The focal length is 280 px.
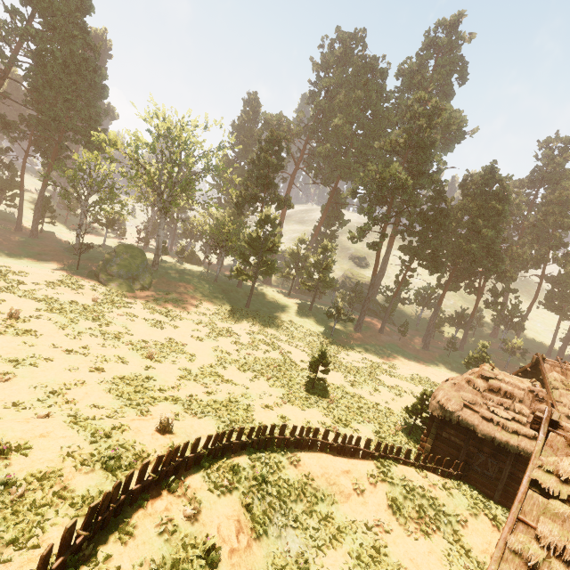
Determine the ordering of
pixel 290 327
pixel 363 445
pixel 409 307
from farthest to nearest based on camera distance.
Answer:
pixel 409 307 > pixel 290 327 > pixel 363 445

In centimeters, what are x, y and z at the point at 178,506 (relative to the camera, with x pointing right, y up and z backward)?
(-349, -725, -934)

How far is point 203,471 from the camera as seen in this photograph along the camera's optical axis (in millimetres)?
11250

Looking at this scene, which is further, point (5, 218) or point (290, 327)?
point (5, 218)

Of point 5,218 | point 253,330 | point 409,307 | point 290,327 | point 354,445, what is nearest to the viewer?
point 354,445

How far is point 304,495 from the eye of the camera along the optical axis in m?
12.9

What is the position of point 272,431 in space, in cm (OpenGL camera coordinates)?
(-63, -714, -1390)

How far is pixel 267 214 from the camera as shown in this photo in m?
37.7

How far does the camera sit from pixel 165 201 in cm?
3816

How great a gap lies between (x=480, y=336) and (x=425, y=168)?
3971 centimetres

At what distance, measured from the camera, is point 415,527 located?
13273mm

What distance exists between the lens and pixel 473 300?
7550 centimetres

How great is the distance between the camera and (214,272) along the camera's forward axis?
2154 inches

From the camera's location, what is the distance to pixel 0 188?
1705 inches

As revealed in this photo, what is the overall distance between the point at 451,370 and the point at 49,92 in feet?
227

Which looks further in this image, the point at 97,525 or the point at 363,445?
the point at 363,445

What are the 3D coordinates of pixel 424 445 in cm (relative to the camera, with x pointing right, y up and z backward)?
(885, -1021, -1809)

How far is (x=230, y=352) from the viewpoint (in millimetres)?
25281

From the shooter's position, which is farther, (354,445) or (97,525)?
(354,445)

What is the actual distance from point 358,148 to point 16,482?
58761 mm

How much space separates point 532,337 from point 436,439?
64548 millimetres

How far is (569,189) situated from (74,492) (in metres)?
82.9

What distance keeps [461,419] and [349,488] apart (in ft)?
25.7
